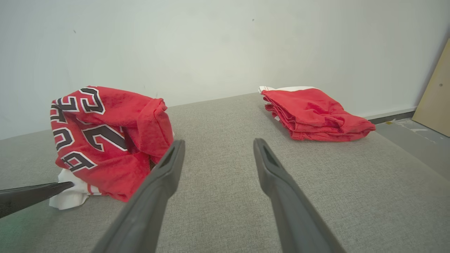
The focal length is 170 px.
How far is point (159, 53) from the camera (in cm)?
58.2
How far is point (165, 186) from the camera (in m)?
0.081
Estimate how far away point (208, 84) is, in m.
0.663
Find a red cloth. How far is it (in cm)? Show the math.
Pixel: (111, 127)
Endpoints: (98, 187), (119, 89)
Span in pixels = √((119 − 98)² + (187 − 89)²) = 100 px
Actual span ≈ 13.0 cm
Depth = focal length × actual span / span in pixels = 170 × 13.0 / 100 = 22.1 cm
